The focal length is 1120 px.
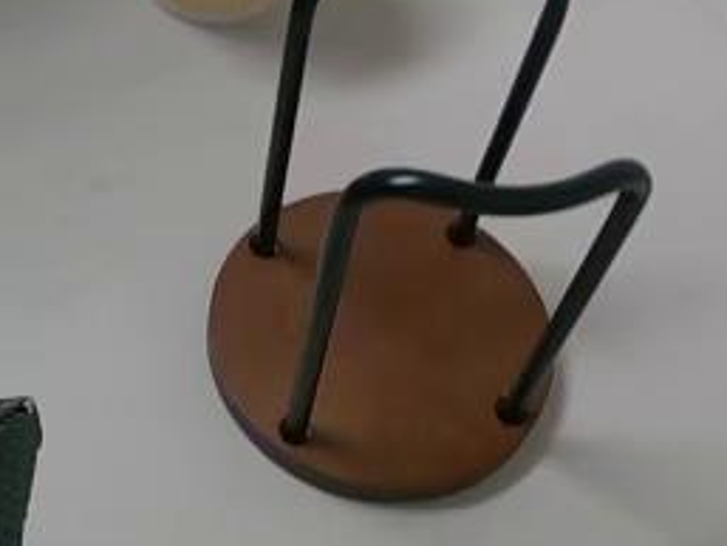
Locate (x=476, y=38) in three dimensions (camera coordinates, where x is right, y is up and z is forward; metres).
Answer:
(0.041, 0.086, 0.415)

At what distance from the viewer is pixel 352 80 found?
0.391m

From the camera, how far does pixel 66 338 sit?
1.033 feet

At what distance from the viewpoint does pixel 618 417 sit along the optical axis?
33.6cm

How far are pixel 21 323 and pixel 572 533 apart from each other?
0.167 meters

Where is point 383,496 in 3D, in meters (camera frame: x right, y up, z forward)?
(0.005, -0.061, 0.304)

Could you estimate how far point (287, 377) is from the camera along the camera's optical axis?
314 mm

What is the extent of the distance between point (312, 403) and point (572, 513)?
0.271ft

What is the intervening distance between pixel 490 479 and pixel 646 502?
4.6cm

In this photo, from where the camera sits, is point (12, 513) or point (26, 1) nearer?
point (12, 513)

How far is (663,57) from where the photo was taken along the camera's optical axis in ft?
1.401

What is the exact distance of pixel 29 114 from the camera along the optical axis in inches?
14.05

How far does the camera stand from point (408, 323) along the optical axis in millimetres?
332

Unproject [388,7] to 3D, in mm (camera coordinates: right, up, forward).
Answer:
(9, 98, 415)

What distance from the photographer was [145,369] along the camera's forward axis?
1.033ft

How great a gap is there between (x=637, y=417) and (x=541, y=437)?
32 mm

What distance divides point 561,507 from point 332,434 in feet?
0.224

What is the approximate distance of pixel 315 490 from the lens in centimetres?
30.5
